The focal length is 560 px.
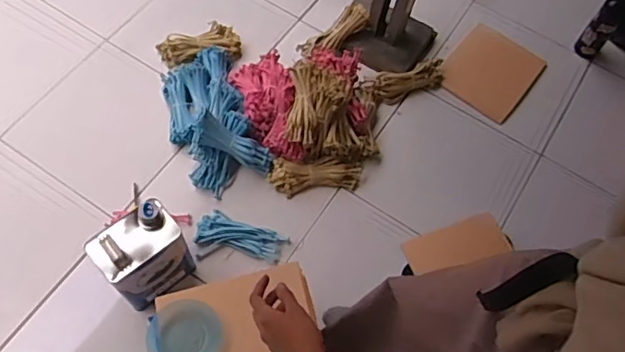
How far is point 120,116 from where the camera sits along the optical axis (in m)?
1.423

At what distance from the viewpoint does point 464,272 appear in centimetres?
72.1

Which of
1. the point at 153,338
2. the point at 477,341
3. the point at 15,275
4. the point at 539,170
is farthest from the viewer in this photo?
the point at 539,170

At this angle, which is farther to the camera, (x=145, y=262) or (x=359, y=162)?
(x=359, y=162)

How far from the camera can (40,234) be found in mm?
1283

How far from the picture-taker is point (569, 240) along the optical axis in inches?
51.90

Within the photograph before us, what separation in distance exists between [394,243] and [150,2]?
93.4cm

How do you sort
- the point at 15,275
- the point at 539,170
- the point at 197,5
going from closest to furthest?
the point at 15,275 → the point at 539,170 → the point at 197,5

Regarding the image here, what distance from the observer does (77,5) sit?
1.533 meters

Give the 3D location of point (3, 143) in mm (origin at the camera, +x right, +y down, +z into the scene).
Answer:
(-760, -80, 1363)

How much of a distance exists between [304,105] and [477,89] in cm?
50.7

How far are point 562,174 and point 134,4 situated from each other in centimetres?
124.6

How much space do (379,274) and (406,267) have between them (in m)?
0.101

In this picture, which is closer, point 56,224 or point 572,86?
point 56,224

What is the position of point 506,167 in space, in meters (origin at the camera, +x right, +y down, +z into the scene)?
(0.494, -0.022, 1.415)

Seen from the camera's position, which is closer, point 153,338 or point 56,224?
point 153,338

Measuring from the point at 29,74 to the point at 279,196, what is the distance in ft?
2.438

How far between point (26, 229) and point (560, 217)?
4.157ft

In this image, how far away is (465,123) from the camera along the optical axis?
1.457 m

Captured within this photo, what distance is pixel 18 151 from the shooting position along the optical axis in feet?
4.467

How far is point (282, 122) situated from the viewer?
130.8cm

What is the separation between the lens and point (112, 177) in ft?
4.416

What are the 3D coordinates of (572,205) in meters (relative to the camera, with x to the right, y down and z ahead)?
(0.638, 0.073, 1.359)
